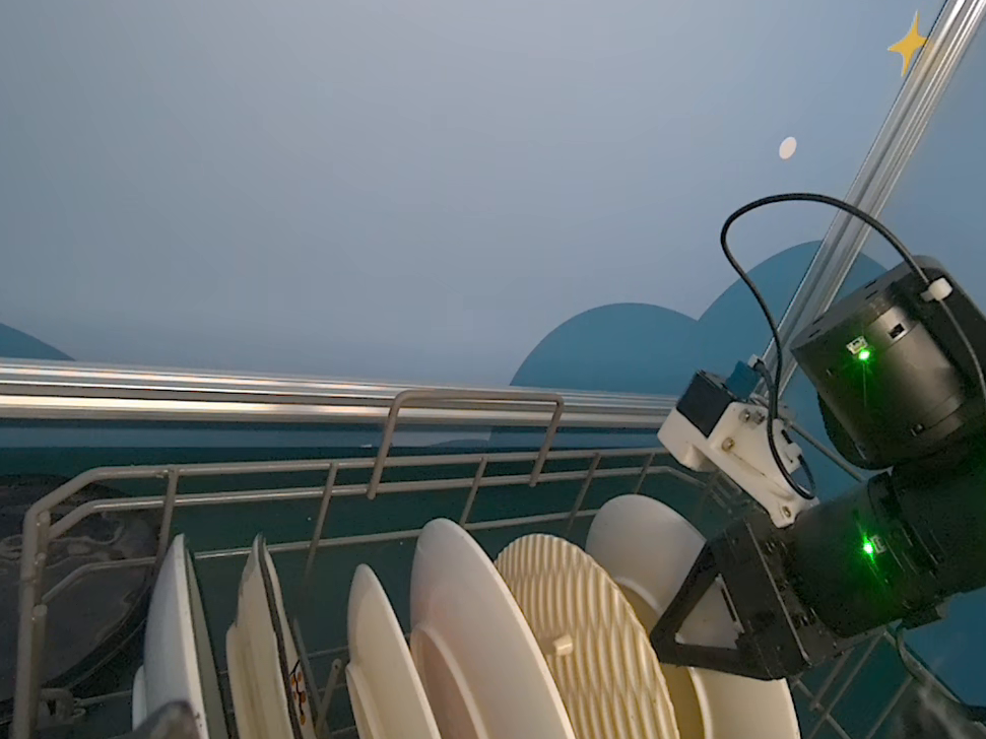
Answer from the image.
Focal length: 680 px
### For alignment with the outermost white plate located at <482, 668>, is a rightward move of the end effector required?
no

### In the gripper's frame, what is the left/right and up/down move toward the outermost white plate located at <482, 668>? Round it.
3 centimeters left, then 16 centimeters down

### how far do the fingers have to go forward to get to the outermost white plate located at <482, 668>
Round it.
about 14 centimeters

